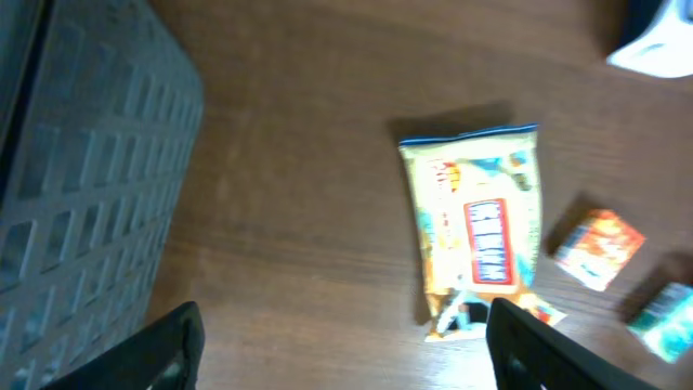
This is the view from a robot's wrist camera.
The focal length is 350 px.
The width of the orange box is 2.4 inches.
The distance from the camera to the snack bag at (472, 173) is 13.6 inches.
Seen from the camera, the orange box lies at a depth of 14.7 inches.
